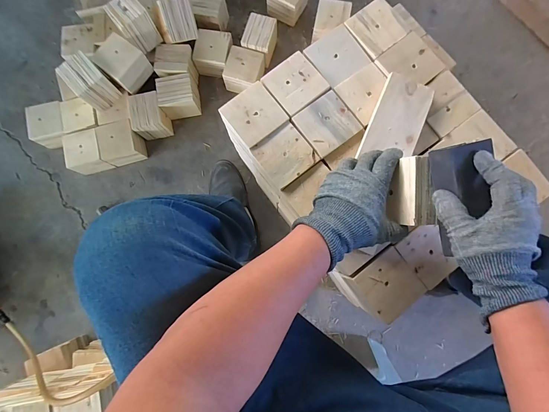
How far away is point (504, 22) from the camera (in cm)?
85.6

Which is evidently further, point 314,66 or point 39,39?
point 39,39

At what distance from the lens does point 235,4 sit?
88.6cm

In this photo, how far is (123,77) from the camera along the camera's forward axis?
2.380ft

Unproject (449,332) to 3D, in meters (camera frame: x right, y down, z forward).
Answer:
(0.460, 0.332, 0.750)

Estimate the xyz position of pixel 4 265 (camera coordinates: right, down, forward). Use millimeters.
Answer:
(-796, 176, 843)

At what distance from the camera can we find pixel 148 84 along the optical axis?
31.13 inches

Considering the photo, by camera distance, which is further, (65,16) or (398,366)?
(65,16)

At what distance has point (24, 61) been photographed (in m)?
0.947

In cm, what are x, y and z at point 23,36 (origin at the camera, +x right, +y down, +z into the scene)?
(-83.9, -56.6, 95.8)

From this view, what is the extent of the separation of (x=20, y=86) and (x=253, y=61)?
79.7cm

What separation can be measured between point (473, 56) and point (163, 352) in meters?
1.026

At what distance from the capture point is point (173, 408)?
0.636ft

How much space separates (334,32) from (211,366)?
0.564 metres

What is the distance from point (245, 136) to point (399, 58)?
1.029ft

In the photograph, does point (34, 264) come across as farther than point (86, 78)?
Yes

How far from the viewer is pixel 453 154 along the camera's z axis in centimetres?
34.7

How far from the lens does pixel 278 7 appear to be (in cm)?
82.7

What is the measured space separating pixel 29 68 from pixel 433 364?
1506mm

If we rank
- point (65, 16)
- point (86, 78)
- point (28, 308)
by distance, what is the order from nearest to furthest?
point (86, 78) → point (28, 308) → point (65, 16)

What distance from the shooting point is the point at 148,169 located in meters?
0.837

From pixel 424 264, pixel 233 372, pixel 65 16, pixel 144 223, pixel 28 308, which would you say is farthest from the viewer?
pixel 65 16

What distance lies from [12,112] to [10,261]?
0.471 metres
